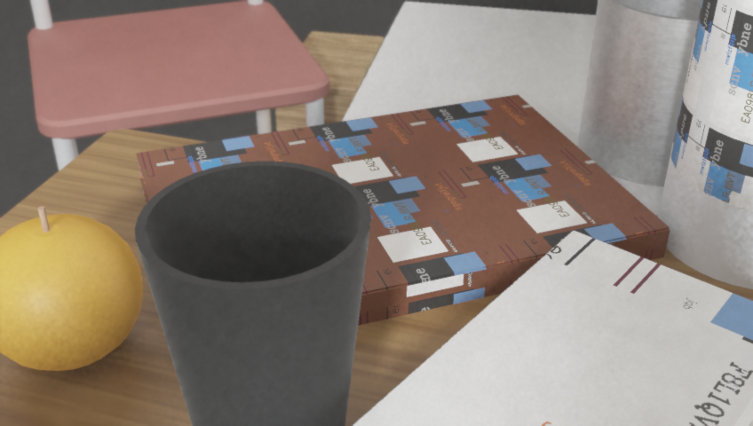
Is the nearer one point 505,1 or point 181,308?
point 181,308

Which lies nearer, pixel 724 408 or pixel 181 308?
pixel 181 308

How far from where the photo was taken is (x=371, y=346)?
37.5 centimetres

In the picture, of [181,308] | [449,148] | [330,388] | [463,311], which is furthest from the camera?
[449,148]

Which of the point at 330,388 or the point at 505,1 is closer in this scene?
the point at 330,388

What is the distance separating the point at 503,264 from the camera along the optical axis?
0.398 m

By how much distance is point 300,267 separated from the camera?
0.312 metres

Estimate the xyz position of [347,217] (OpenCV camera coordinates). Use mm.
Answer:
(-9, 2, 287)

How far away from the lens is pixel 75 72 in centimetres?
140.9

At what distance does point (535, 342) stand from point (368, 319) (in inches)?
3.63

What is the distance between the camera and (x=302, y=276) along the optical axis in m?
0.245

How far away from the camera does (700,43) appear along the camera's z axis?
39.0 centimetres

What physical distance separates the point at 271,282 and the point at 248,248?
0.069 m

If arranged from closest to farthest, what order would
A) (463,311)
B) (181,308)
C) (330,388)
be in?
(181,308) < (330,388) < (463,311)

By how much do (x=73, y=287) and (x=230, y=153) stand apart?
0.545 feet

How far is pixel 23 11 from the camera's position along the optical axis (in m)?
2.955

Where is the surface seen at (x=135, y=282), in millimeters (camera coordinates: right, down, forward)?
(-95, 28, 353)

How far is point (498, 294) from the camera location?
0.405 meters

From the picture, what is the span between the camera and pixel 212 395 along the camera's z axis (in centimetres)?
27.2

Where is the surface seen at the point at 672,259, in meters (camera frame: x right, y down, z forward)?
(0.142, 0.022, 0.429)

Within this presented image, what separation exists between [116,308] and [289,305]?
0.121 metres

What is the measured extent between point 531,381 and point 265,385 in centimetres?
9.2
